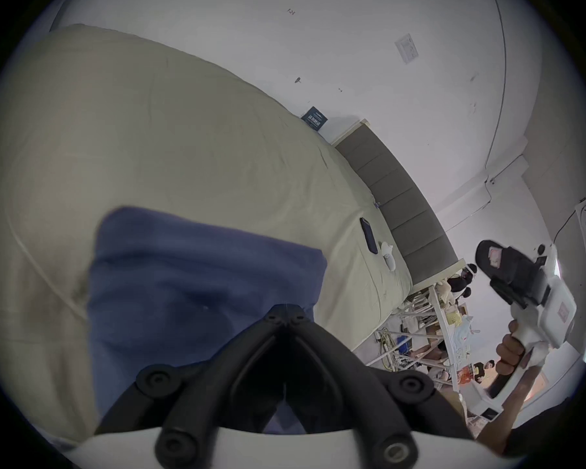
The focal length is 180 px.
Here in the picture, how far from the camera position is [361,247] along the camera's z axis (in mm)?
561

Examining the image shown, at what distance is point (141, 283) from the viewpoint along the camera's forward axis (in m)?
0.11

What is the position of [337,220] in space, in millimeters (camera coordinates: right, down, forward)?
(126, -39, 509)

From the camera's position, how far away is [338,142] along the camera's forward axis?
1300mm

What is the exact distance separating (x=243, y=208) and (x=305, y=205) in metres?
0.18

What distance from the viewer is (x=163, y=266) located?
13.5 centimetres

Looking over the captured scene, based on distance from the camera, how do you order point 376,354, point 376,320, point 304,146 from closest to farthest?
point 376,320 → point 304,146 → point 376,354

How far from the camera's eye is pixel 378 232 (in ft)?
2.60

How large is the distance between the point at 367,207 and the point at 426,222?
352 mm

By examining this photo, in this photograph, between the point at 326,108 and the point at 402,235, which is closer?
the point at 402,235

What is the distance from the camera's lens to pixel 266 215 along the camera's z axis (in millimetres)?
288

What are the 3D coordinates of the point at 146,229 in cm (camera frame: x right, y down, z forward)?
(-13.3, -0.4, 13.3)

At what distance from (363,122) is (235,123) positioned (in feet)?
3.96

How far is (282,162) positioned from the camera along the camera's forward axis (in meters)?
0.43

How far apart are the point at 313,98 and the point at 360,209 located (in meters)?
0.82

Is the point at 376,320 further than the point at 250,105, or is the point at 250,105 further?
the point at 250,105

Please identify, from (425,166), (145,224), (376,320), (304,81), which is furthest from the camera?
(425,166)

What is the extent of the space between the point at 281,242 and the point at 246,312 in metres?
0.12

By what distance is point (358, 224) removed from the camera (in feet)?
2.15

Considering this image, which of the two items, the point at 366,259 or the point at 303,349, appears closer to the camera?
the point at 303,349

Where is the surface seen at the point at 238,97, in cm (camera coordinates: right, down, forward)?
(-17.7, -44.8, 47.7)

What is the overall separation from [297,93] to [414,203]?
0.95 meters

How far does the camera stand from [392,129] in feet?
4.49
